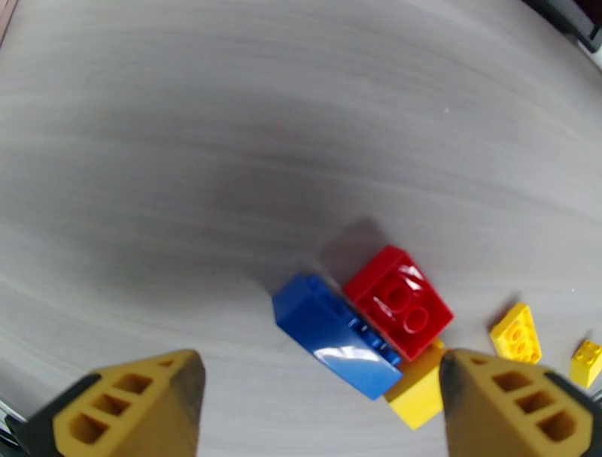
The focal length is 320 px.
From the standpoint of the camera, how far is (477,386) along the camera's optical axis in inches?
2.55

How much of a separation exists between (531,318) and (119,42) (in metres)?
0.301

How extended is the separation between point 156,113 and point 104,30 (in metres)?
0.070

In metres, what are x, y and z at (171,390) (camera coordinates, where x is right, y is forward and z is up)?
(-0.039, 0.067, -0.046)

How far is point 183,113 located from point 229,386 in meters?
0.140

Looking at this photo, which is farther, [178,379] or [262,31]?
[262,31]

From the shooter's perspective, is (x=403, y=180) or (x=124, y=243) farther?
(x=403, y=180)

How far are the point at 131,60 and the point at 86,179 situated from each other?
6.4cm

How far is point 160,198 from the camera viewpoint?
13.1 cm

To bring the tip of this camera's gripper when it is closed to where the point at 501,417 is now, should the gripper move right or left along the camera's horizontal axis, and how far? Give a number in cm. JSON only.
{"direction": "right", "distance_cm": 4.0}

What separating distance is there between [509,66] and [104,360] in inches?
12.25

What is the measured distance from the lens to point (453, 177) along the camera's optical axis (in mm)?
157

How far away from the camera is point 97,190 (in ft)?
0.405

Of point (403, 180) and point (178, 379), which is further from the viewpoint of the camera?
point (403, 180)

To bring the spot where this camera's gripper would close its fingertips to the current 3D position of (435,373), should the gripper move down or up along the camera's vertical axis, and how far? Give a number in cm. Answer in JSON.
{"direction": "down", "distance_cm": 2.7}

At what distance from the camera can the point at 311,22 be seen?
136 millimetres

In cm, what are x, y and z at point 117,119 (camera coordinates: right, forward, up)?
(-9.8, 12.3, 4.8)

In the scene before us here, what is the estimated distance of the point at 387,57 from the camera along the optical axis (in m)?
0.145

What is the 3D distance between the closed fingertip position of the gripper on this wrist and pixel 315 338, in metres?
0.027

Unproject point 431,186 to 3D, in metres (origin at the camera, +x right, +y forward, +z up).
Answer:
(0.059, 0.155, 0.017)

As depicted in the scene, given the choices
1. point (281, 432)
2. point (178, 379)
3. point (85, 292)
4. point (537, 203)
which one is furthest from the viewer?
point (537, 203)

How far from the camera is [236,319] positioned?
5.58 inches

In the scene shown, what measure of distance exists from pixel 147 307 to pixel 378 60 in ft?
0.560

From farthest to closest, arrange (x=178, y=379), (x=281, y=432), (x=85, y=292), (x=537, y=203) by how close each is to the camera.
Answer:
(x=537, y=203), (x=281, y=432), (x=85, y=292), (x=178, y=379)

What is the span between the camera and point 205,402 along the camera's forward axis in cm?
14.2

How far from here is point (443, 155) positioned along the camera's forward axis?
15.5 cm

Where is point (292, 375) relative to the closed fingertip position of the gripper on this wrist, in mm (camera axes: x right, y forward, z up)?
(-15, 59, -34)
